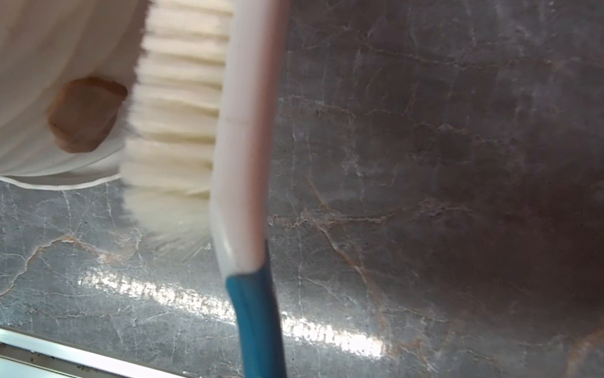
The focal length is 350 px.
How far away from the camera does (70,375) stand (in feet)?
0.657

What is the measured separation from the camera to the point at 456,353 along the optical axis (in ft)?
0.656

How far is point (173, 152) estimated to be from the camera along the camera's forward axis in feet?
0.242

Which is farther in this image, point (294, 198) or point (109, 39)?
point (294, 198)

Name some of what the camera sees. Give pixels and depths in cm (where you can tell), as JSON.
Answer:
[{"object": "white brush", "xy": [250, 78]}, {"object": "brush bristles", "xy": [179, 105], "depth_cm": 7.6}]

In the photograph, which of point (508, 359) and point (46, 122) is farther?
point (508, 359)

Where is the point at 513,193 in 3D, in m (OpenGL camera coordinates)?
(0.114, -0.003, -0.203)

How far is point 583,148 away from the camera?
20.3 centimetres

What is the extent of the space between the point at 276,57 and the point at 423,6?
0.537 ft

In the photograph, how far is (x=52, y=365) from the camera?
200mm

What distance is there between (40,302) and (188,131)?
8.10 inches

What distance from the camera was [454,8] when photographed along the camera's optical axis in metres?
0.205

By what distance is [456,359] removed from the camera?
20.0cm

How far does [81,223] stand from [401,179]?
193mm

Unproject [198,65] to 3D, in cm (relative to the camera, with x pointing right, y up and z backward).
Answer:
(-2.3, 2.5, -7.8)

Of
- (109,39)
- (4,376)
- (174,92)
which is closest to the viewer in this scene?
(174,92)

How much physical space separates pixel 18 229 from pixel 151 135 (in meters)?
0.197

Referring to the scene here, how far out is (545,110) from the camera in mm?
204
